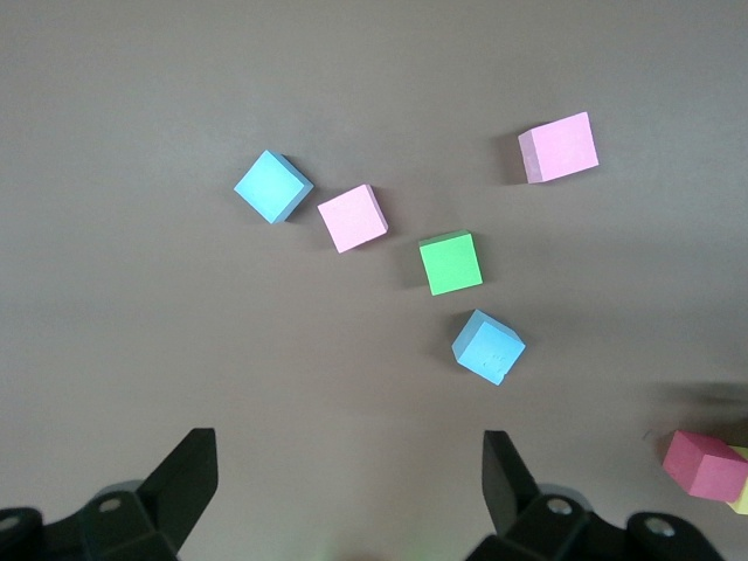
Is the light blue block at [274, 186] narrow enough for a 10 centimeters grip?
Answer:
Yes.
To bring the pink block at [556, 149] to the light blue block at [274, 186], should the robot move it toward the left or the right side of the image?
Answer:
left
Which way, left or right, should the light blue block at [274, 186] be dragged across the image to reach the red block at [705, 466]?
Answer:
right
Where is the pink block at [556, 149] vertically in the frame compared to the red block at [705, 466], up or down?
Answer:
up
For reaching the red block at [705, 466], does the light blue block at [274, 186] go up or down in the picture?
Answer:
down
